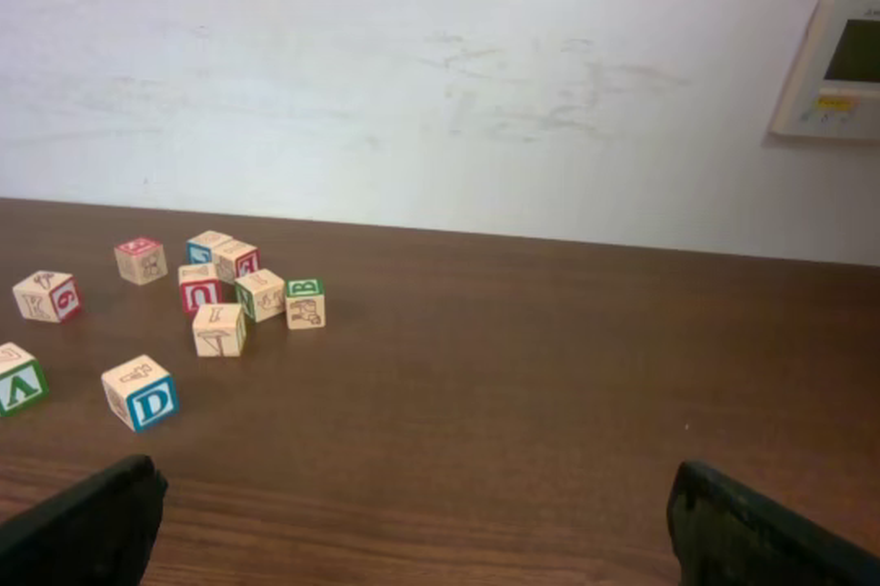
Projected onto the approach axis, the distance from the fingertips to the pale tan-marked cube seen at (219, 331) comes to 26.2 cm.
The horizontal offset in the image from the tool tip to the red-faced cube seen at (46, 292) is 28.5 cm left.
From the hand's current position, the pale tan-marked cube seen at (219, 331) is to the left.
